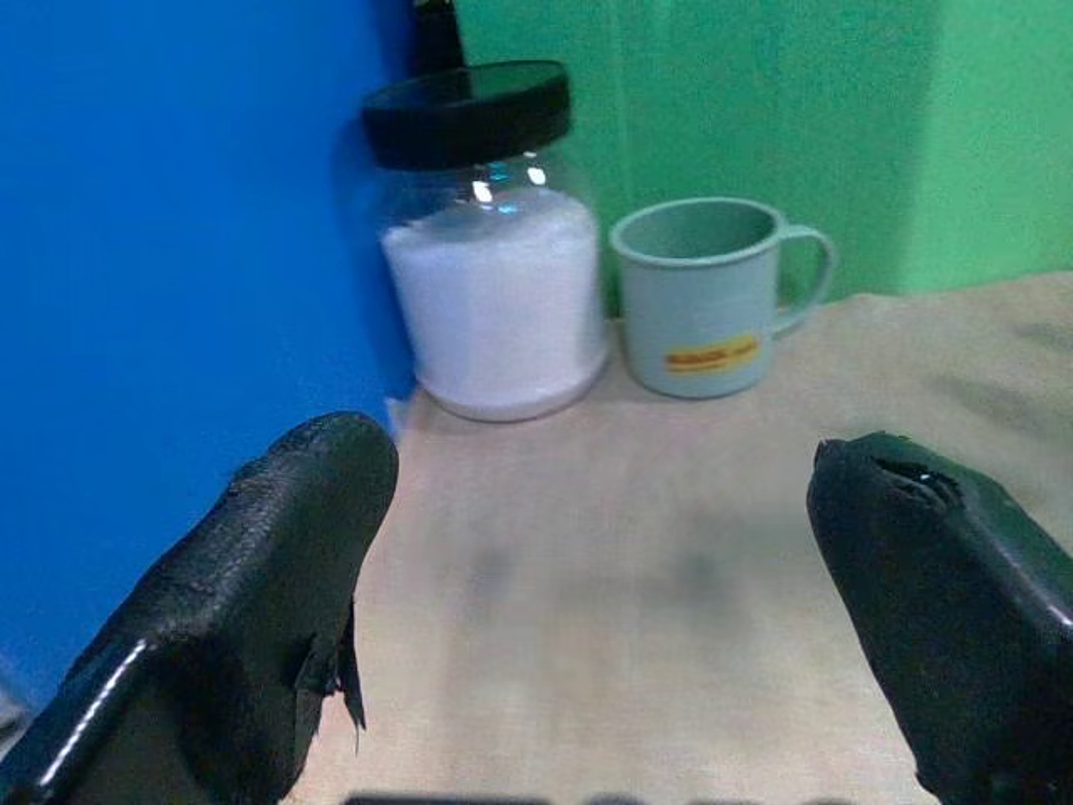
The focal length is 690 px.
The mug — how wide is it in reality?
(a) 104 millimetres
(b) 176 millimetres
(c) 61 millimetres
a
